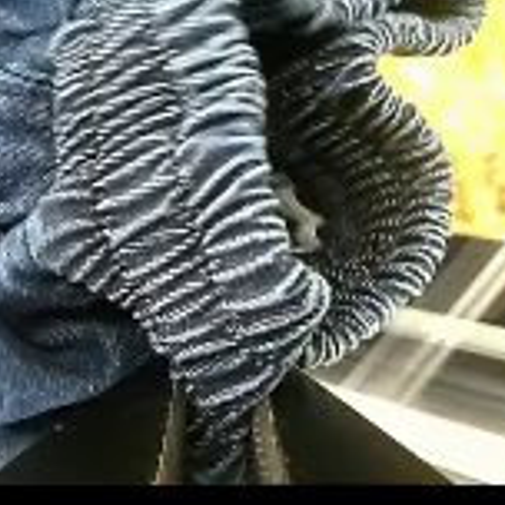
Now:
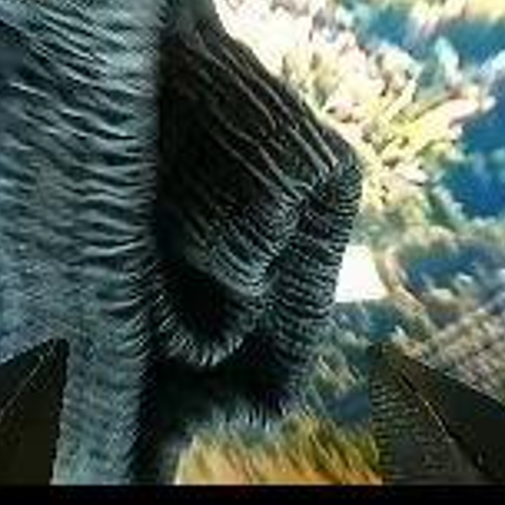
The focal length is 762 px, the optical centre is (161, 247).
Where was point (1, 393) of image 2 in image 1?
on the gripper
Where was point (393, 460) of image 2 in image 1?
on the gripper
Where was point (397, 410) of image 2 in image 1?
on the gripper
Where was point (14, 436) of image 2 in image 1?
on the gripper
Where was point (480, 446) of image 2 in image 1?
on the gripper
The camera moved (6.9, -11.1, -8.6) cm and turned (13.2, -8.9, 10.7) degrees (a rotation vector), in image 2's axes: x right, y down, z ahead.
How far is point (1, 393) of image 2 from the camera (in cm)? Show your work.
In image 1: it moves with the camera, so can't triangulate
Estimated depth ≈ 13.2 cm
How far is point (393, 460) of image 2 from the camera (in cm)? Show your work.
In image 1: it moves with the camera, so can't triangulate
Estimated depth ≈ 15.1 cm
